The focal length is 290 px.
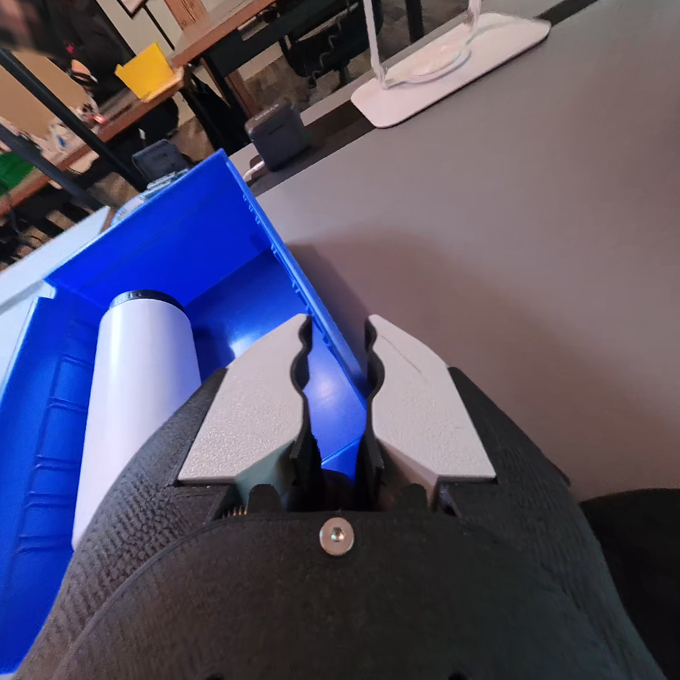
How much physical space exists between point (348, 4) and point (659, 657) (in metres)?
1.798

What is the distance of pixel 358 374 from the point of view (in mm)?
120

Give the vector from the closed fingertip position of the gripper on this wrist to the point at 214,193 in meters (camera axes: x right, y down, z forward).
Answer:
(-0.121, -0.133, 0.134)

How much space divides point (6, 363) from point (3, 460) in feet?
0.982

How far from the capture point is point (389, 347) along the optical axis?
0.337 feet

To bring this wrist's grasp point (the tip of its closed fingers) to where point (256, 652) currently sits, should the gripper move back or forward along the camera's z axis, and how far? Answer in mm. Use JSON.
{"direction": "back", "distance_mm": 106}

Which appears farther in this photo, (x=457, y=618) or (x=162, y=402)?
(x=162, y=402)

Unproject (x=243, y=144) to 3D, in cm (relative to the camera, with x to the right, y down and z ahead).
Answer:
(-60.0, -121.4, 177.3)

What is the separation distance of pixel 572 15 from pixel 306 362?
544 mm

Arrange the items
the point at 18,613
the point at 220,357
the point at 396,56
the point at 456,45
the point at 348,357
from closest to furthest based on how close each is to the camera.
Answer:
the point at 348,357 → the point at 18,613 → the point at 220,357 → the point at 456,45 → the point at 396,56

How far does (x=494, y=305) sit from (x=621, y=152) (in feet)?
0.547

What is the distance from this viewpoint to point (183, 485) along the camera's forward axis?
6.1cm

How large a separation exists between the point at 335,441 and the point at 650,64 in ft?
1.405

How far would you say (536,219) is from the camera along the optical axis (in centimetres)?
22.3

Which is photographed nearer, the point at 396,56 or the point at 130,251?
the point at 130,251

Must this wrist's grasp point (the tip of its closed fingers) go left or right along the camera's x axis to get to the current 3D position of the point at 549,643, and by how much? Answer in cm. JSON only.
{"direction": "right", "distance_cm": 2.9}

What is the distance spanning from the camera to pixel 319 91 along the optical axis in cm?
239.3

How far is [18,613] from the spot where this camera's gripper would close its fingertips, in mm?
222

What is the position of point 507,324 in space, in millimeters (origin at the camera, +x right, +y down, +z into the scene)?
(113, -10, 192)

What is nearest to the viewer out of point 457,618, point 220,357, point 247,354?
point 457,618

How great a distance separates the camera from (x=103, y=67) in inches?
64.87

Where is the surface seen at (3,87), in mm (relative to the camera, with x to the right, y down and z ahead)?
(-1354, -1015, 1146)

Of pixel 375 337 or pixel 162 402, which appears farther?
pixel 162 402

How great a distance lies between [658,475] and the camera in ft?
0.436

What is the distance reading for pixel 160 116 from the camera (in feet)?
4.365

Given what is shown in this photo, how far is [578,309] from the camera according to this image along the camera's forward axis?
0.180 meters

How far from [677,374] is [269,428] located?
0.207 metres
